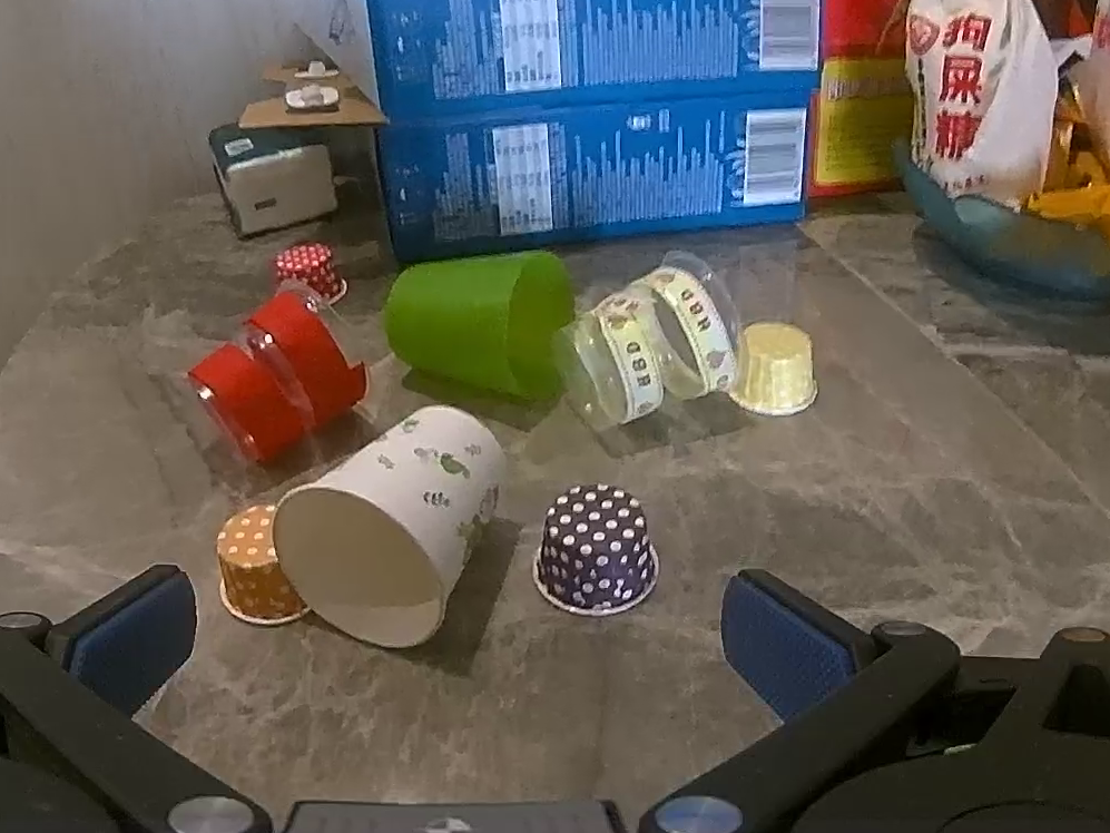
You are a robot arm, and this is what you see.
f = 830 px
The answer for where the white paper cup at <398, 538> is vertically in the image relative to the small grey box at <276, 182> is down.
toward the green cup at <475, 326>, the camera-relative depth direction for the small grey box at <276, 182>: closer
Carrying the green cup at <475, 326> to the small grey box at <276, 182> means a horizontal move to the left in the frame.
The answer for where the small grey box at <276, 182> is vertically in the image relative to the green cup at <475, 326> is up.
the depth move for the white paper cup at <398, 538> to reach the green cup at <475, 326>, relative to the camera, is farther
